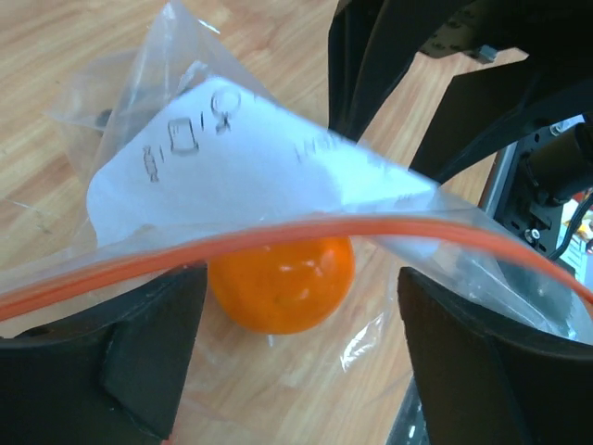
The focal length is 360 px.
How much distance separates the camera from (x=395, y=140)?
341 mm

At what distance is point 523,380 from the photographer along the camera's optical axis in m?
0.060

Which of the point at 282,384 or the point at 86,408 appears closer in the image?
the point at 86,408

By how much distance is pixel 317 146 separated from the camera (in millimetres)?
106

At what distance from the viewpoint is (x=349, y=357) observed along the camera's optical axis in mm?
243

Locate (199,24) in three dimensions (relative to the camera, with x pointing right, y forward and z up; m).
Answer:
(-0.085, 0.296, 0.166)

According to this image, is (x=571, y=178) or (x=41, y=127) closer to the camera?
(x=41, y=127)

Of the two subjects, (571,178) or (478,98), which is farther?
(571,178)

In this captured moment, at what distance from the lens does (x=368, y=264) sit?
0.277 metres

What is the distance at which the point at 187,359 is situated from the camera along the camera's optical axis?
12.2cm

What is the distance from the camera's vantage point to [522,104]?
5.58 inches

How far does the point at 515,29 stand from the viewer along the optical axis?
134 millimetres

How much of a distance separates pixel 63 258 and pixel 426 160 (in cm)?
20.8

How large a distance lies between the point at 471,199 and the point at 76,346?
0.355m

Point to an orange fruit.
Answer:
[281, 283]

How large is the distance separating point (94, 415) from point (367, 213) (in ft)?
0.265

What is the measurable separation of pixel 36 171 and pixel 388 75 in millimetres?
207

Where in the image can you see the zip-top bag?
(259, 176)

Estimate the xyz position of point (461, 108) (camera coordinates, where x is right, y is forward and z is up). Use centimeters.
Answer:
(7.9, 17.9, 5.9)
